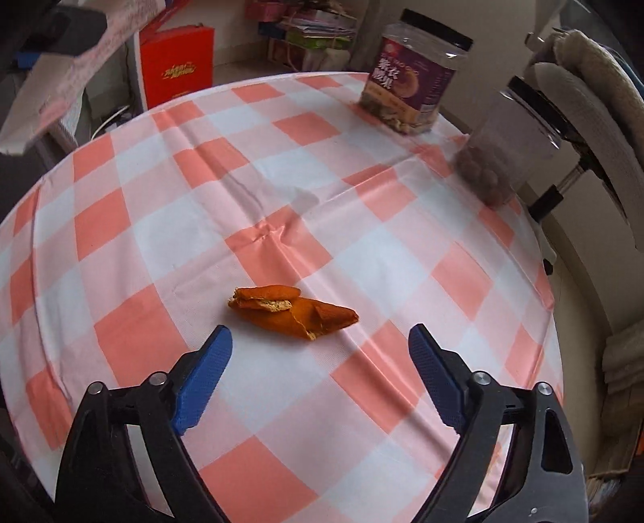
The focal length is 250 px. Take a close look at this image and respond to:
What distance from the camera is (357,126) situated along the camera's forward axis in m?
0.263

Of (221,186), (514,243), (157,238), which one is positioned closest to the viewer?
(157,238)

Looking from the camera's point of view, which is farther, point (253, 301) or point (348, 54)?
point (348, 54)

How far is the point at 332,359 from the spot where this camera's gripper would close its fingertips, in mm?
25

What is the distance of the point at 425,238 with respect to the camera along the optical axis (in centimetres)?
20.1

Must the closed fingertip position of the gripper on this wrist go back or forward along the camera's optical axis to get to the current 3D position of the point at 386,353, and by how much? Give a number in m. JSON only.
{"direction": "forward", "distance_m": 0.019}

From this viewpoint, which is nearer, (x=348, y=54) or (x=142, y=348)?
(x=142, y=348)

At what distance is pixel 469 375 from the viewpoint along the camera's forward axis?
0.229 ft

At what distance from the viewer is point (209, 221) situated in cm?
16.4

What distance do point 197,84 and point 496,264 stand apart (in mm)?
971

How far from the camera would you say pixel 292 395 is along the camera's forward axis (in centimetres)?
12.6

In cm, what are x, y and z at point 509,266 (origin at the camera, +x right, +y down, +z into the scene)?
(20.4, 0.4, 21.4)

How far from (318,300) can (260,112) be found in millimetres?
225

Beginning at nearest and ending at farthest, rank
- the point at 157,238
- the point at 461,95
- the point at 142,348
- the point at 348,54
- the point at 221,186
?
the point at 142,348 → the point at 157,238 → the point at 221,186 → the point at 461,95 → the point at 348,54

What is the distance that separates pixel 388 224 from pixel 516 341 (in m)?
0.170

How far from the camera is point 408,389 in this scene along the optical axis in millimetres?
139

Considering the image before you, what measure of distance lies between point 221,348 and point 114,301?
0.315 feet

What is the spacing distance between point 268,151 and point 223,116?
0.087m

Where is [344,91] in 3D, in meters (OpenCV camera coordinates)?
(0.034, -0.263, 0.313)

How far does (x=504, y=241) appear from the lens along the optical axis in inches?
9.09

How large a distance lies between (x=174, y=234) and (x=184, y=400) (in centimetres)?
12.6

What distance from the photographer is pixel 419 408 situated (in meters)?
0.134

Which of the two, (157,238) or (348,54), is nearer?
(157,238)

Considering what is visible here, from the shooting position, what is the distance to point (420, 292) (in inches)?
6.92

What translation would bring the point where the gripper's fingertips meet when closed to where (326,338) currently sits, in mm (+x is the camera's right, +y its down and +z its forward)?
(1, 9, 17)

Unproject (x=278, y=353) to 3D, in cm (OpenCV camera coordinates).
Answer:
(-2.5, 5.2, 13.5)

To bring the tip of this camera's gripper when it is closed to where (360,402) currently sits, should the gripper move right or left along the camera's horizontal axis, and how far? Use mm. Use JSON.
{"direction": "right", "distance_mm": 22}
